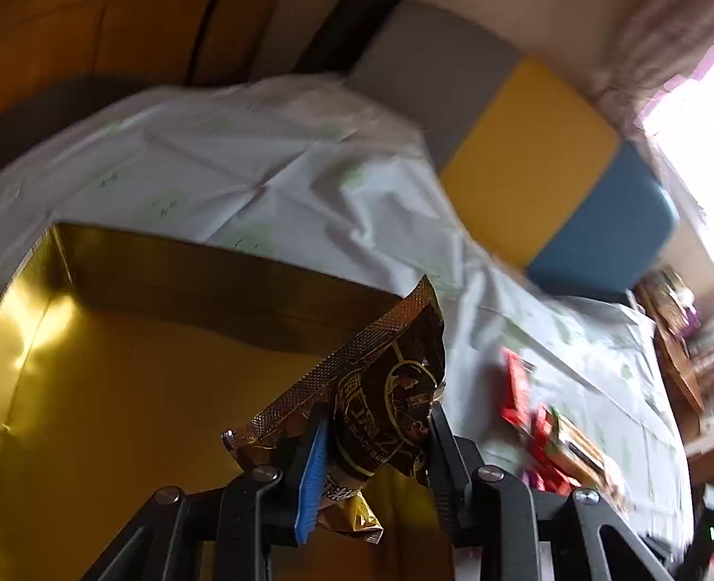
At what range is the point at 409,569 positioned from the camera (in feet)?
0.468

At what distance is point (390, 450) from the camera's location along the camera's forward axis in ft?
0.330

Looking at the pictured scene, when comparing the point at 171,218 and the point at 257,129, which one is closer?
the point at 171,218

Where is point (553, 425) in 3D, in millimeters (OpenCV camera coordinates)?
(186, 124, 252)

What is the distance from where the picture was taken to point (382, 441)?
4.00 inches

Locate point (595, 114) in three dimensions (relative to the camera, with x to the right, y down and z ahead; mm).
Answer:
(642, -514, 641)

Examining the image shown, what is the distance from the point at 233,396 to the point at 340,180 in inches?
10.53

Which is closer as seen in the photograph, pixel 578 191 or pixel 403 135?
pixel 403 135

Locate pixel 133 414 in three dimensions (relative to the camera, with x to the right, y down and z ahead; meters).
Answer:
(-0.134, 0.069, 0.153)

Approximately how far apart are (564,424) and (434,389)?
0.792 feet

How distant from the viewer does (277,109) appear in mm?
478

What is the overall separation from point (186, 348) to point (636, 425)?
64.9 centimetres

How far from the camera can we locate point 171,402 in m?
0.168

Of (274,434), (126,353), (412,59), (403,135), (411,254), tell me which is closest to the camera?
(274,434)

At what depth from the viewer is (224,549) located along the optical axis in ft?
0.143

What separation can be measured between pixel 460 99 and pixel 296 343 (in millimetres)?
816

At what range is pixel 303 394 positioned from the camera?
0.445ft

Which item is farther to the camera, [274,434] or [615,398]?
[615,398]

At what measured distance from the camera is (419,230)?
1.268 ft

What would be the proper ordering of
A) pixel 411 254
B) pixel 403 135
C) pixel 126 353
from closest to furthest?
pixel 126 353, pixel 411 254, pixel 403 135

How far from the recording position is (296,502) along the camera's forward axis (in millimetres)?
64

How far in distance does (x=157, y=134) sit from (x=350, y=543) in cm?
45.3

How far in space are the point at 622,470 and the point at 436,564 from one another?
386mm
